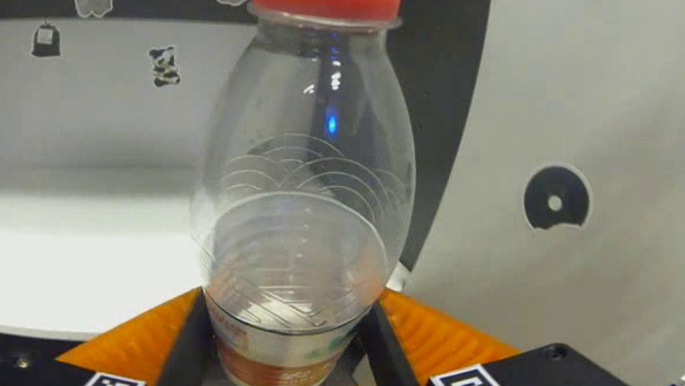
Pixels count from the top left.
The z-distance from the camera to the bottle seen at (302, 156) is 7.7 cm.
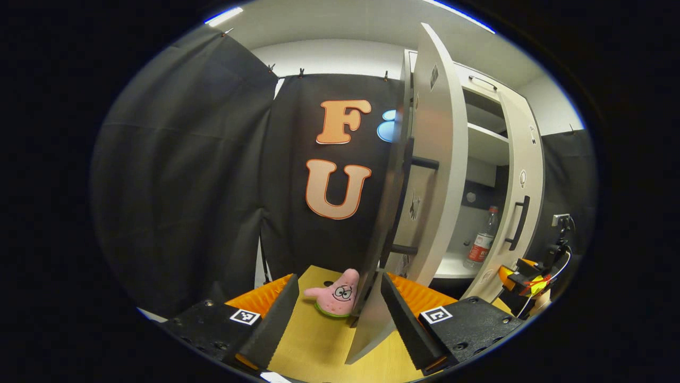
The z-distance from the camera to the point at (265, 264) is 80.2 cm.
